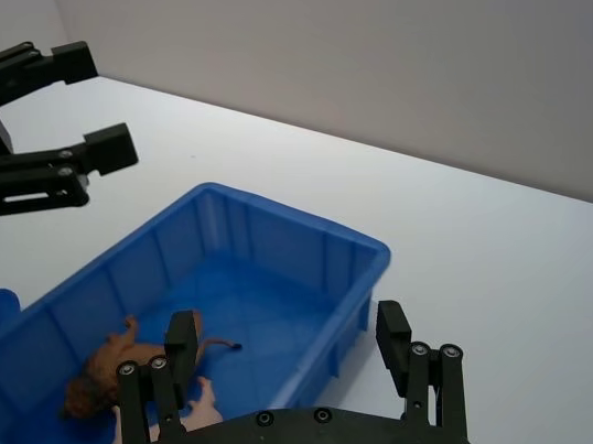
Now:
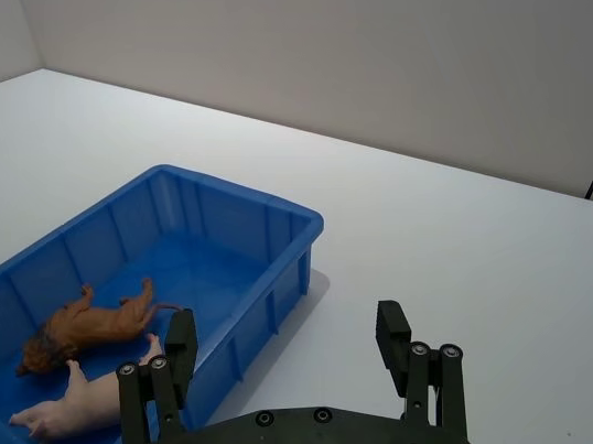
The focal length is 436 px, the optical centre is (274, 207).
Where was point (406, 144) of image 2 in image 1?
[465, 158]
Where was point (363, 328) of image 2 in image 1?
hidden
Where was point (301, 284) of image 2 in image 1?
[361, 318]
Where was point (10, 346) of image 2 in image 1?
[51, 383]
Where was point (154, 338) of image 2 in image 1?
[206, 382]
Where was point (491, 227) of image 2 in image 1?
[569, 255]
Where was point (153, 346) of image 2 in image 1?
[205, 390]
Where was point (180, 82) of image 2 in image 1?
[219, 89]
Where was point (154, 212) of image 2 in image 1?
[200, 233]
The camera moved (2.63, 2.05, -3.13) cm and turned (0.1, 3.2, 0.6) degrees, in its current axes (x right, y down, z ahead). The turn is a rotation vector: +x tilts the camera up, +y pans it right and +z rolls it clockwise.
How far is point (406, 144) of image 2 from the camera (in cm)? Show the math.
In image 1: (465, 158)
Lens distortion: small
With the camera's turn undone = (465, 158) rotated by (-0.1, -3.2, -0.6) degrees = (436, 158)
Parallax in x = 436 - 406 = 30 px
Pixels from centre = 436 - 274 = 162 px
Depth = (focal length × move right - pixels from centre × move ahead) / parallax = (436 × 2.63 - 162 × (-3.13)) / 30 = (1146.68 - (-507.06)) / 30 = 1653.74 / 30 = 55.1 cm
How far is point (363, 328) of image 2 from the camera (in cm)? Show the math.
In image 1: hidden, so can't triangulate
Depth ≈ 33.9 cm
